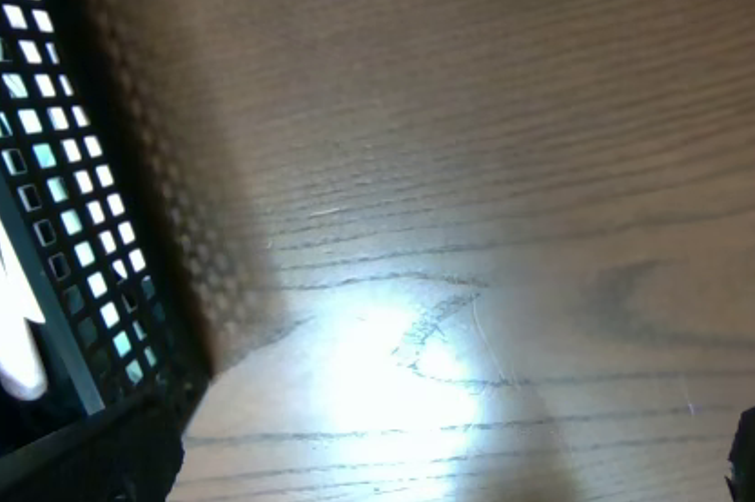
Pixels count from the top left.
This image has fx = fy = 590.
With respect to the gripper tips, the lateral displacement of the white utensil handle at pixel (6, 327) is 8.1 inches to the left.
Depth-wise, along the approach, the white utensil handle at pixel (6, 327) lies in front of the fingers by 6.0 inches.
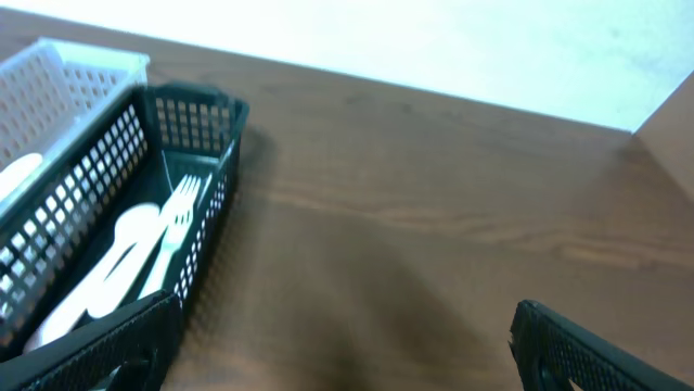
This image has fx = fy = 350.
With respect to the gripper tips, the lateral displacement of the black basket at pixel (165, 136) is 8.1 inches to the left.
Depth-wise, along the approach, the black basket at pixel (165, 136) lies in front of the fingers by 12.6 inches.
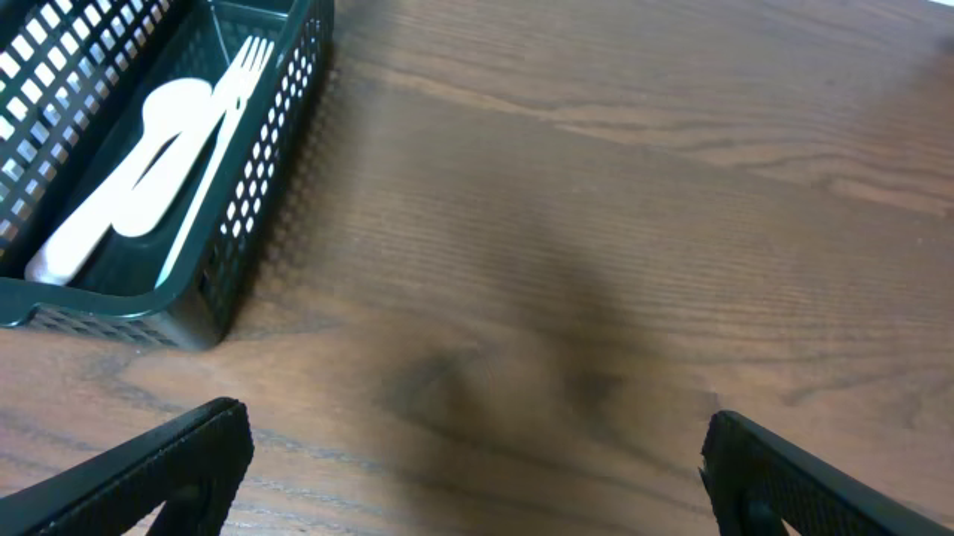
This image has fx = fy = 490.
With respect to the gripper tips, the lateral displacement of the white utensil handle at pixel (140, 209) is 7.0 inches to the left.
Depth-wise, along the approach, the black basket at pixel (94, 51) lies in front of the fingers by 8.5 inches.
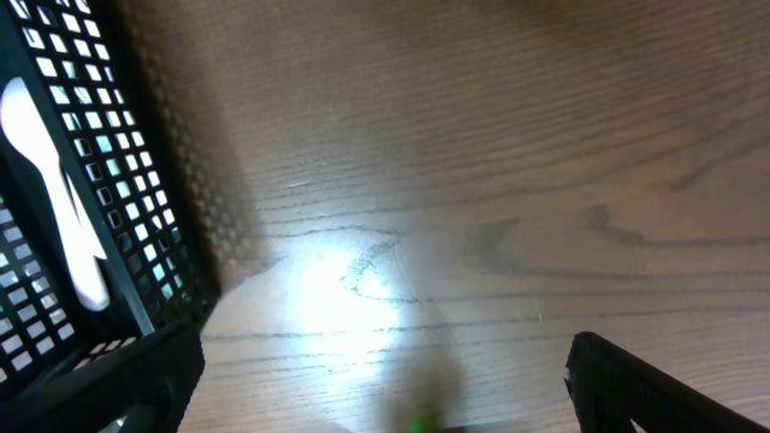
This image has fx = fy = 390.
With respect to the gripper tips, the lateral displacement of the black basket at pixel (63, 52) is 6.0 inches to the left.
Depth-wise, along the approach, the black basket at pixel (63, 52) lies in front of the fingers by 5.0 inches.
